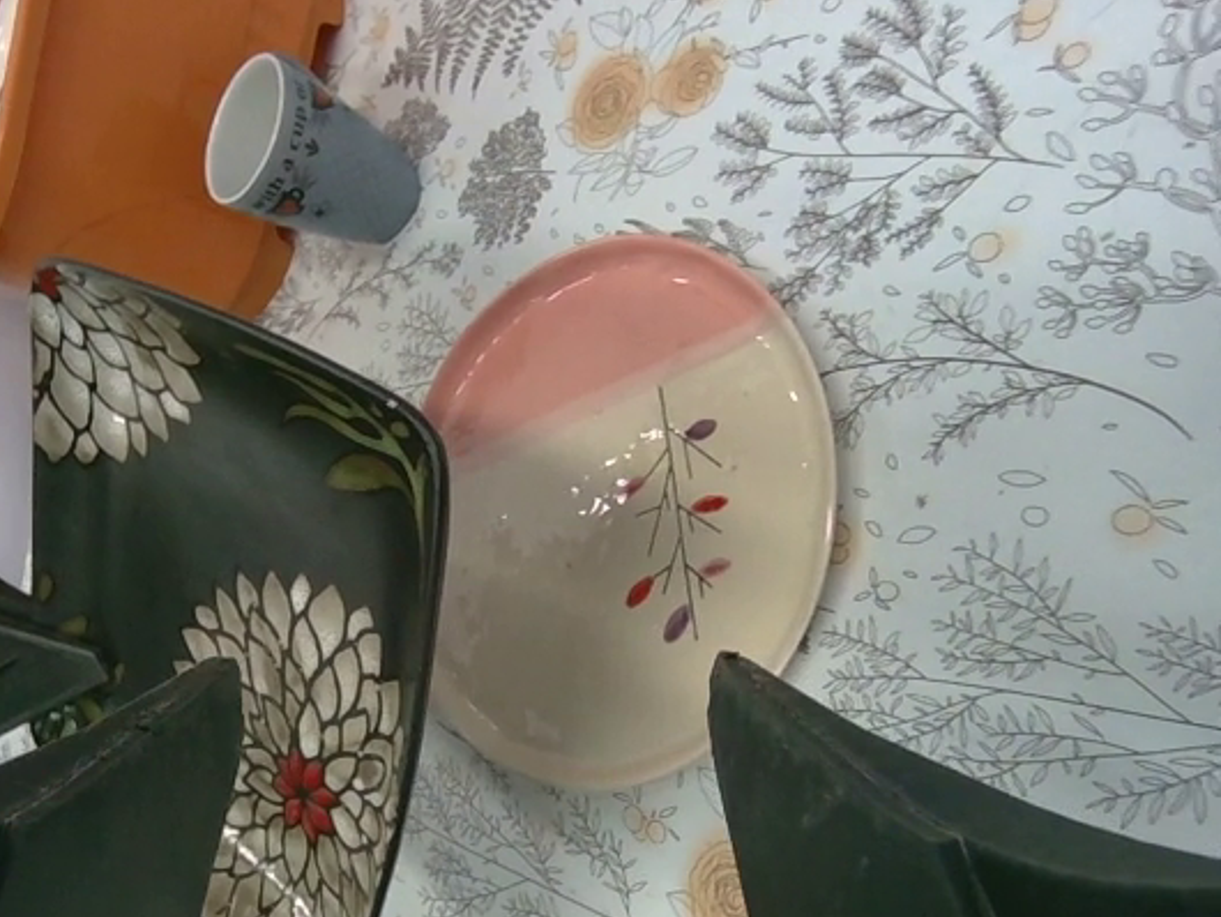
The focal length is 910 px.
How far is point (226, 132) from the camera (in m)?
0.429
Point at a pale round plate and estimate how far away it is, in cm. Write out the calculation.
Location: (630, 408)
Edge pixels: (626, 238), (639, 781)
Size in the image = sqrt((639 - 626)^2 + (781 - 238)^2) = 543 px
Real size: about 20.2 cm
Distance = focal length * real size / size in the image = 910 * 20.2 / 543 = 33.9 cm
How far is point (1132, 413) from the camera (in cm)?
23.3
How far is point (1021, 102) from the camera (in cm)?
25.9
